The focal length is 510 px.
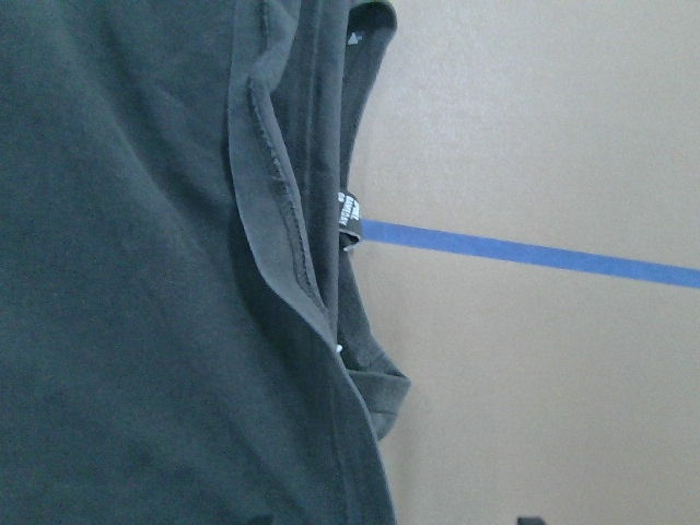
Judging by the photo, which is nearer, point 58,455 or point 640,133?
point 58,455

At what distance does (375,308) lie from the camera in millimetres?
233

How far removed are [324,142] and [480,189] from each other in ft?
0.27

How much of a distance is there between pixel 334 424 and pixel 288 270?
0.06 m

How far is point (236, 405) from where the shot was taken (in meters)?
0.19

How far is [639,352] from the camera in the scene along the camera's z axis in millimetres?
248

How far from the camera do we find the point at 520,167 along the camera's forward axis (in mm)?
259

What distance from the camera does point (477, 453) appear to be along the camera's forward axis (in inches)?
8.90

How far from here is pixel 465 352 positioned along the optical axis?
235 millimetres

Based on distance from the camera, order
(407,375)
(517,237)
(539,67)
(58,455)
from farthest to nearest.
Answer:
(539,67) > (517,237) > (407,375) > (58,455)

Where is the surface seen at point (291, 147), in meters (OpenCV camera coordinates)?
(-0.027, -0.050, 0.224)

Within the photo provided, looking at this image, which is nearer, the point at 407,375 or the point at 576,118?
the point at 407,375

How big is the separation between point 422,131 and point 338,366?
0.425 ft

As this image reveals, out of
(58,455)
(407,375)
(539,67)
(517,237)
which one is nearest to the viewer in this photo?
(58,455)

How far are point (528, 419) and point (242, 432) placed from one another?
0.426 feet

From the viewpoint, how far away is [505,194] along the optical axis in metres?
0.26

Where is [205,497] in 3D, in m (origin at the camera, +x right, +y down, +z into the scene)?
(-0.055, 0.089, 0.190)

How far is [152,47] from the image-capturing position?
0.22 meters

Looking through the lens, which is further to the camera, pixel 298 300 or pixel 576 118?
pixel 576 118

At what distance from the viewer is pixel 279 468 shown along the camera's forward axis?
191 millimetres

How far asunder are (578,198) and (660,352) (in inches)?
3.39

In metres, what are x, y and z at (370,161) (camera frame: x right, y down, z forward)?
(0.009, -0.049, 0.247)

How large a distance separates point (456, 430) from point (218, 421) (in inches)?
4.12
